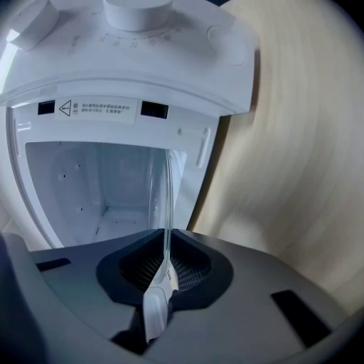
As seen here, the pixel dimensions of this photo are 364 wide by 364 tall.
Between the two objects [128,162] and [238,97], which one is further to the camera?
[128,162]

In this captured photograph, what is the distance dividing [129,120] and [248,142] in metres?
0.112

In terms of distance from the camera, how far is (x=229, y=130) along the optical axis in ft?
0.378

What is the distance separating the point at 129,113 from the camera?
0.075 metres

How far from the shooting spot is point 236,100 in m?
0.072

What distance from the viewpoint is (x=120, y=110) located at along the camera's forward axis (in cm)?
7.1

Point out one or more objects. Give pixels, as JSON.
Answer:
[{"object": "clear glass turntable plate", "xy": [167, 192]}]

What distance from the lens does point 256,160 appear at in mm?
89

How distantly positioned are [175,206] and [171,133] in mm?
89

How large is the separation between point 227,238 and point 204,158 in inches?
3.86

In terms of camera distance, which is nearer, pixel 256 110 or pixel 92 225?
pixel 256 110

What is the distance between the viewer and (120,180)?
0.342 metres

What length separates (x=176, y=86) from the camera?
0.197 ft

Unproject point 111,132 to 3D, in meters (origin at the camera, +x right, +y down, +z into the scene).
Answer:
(-0.060, -0.043, 0.076)

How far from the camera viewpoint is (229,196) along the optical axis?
12.0 centimetres

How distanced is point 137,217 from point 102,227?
13.4 cm

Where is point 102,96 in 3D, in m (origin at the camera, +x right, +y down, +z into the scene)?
(-0.063, -0.071, 0.059)

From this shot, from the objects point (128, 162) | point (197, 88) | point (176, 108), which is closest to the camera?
point (197, 88)
